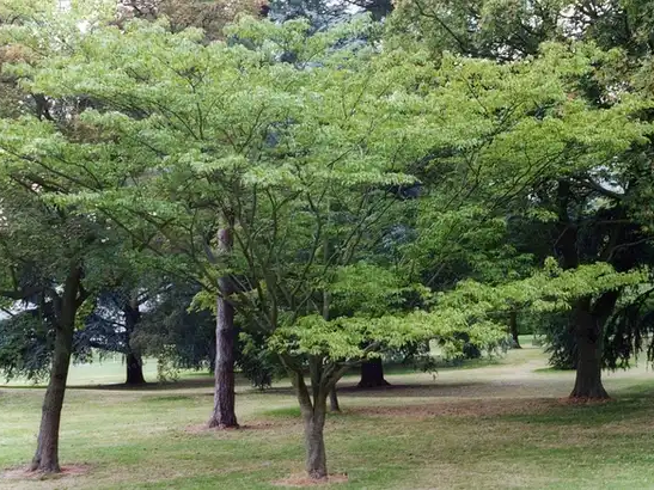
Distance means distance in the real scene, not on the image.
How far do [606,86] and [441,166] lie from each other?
140 inches

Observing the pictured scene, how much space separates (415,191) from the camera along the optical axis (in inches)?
798

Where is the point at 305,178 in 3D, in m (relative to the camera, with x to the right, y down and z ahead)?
(-0.27, -0.82, 9.22)

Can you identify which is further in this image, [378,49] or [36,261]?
[378,49]

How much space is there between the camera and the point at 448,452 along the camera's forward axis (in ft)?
41.9

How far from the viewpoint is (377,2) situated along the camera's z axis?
25.7m

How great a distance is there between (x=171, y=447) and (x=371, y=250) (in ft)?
19.4

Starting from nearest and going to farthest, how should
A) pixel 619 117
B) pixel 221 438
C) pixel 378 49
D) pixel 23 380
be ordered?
pixel 619 117, pixel 221 438, pixel 378 49, pixel 23 380

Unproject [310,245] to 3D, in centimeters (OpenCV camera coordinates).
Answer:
(-28, 1, 1264)

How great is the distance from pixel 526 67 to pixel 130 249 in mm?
6576

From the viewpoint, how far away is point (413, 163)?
427 inches

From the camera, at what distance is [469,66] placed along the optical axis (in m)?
10.6

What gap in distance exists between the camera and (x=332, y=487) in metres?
9.98

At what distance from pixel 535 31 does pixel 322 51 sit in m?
6.74

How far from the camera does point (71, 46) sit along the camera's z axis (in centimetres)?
1109

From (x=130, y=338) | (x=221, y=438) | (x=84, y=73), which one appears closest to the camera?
(x=84, y=73)

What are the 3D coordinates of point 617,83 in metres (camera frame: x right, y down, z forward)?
(5.33, -2.97, 13.78)

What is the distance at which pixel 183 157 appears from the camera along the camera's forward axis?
838 cm

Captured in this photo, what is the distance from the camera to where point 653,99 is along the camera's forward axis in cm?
1259

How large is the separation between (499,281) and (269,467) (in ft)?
15.4

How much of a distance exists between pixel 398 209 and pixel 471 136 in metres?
1.76

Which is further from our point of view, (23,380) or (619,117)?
(23,380)

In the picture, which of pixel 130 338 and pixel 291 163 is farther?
pixel 130 338
